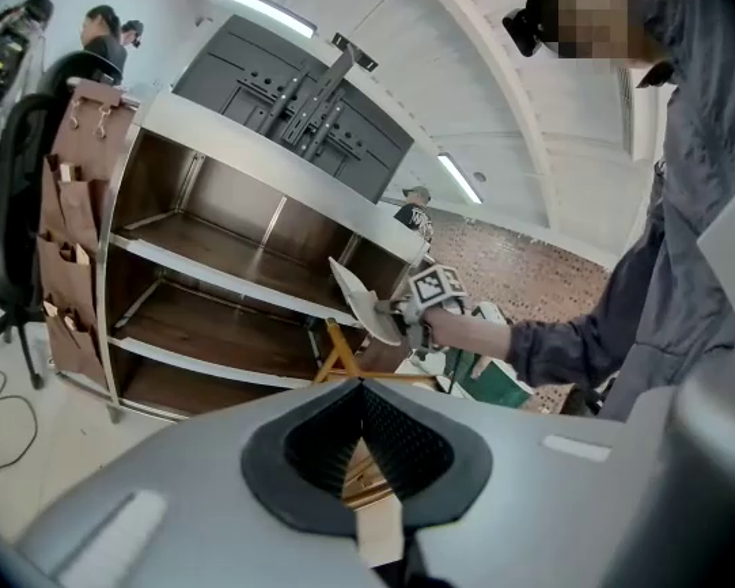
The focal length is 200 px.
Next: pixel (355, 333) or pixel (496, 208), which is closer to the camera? Pixel (355, 333).
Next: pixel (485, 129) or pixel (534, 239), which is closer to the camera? Pixel (485, 129).
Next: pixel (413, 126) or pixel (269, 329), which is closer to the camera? Pixel (269, 329).
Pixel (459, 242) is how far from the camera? 4.32 m.
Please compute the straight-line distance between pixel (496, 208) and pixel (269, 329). 4.54 m.
